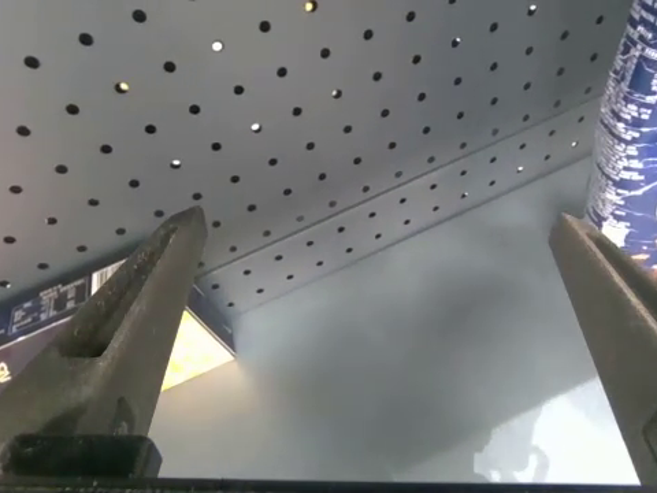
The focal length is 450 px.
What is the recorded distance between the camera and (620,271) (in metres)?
0.093

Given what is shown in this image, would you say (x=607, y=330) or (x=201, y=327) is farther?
(x=201, y=327)

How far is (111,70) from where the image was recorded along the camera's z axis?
21.1 cm

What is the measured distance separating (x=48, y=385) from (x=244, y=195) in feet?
0.710

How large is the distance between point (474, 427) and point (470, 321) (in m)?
0.070

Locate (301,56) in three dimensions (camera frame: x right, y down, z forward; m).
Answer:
(-0.013, -0.098, 0.235)

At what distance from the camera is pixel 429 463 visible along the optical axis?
251 millimetres

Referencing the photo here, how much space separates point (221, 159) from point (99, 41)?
82 mm

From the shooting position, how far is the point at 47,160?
9.00 inches

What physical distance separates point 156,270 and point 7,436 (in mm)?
40

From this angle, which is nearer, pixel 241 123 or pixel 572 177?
pixel 241 123

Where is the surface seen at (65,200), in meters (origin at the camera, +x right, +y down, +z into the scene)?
(-0.140, -0.024, 0.246)

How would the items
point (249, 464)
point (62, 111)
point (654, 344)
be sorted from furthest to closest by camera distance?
point (249, 464), point (62, 111), point (654, 344)

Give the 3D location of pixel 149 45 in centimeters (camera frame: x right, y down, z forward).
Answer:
(-8.1, -9.1, 20.9)

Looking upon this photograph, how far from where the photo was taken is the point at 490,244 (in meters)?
0.333

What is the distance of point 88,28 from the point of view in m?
0.196

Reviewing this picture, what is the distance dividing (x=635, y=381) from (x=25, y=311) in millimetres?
291

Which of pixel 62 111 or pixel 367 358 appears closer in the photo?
pixel 62 111

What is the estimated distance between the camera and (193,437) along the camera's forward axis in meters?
0.296

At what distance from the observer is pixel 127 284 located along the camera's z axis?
9.4 cm

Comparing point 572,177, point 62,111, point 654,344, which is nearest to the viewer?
point 654,344

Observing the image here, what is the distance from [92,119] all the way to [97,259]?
92 millimetres

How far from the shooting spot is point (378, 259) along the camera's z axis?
1.148 feet
